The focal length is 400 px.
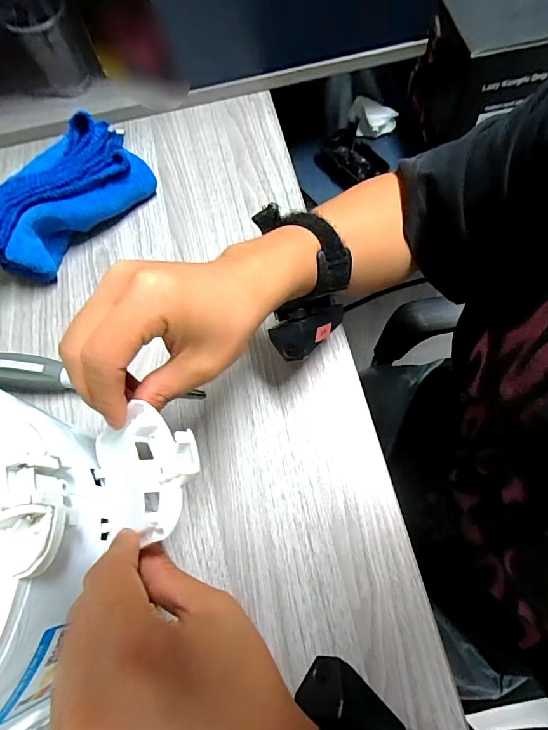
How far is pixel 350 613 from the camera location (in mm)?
274

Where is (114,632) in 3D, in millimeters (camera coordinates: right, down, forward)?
(-54, 92, 128)

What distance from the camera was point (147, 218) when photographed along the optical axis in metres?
0.475

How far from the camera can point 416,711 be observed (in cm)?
24.2

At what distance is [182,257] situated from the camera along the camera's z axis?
0.449m

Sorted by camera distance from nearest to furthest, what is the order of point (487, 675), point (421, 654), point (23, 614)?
point (23, 614) → point (421, 654) → point (487, 675)

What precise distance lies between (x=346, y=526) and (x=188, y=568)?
0.132 meters

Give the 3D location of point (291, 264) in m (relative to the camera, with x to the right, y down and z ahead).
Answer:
(0.013, -0.060, 0.263)

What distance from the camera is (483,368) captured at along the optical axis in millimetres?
292

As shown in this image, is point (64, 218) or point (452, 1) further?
point (452, 1)

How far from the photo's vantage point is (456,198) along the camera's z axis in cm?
29.3

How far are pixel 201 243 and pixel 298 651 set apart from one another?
39.7cm

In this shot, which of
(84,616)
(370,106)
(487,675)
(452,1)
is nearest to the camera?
(84,616)

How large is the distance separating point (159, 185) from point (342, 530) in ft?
1.371

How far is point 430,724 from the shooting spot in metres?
0.237

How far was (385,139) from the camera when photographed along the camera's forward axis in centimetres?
62.2

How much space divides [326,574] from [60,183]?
1.420 feet

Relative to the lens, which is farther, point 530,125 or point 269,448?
point 269,448

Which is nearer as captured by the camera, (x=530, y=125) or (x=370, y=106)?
(x=530, y=125)

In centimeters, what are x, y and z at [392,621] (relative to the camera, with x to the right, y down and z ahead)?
(9.1, 19.7, 26.9)

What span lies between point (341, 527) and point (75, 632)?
21.8 cm

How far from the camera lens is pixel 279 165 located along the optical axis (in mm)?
486

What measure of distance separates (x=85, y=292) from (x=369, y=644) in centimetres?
42.2
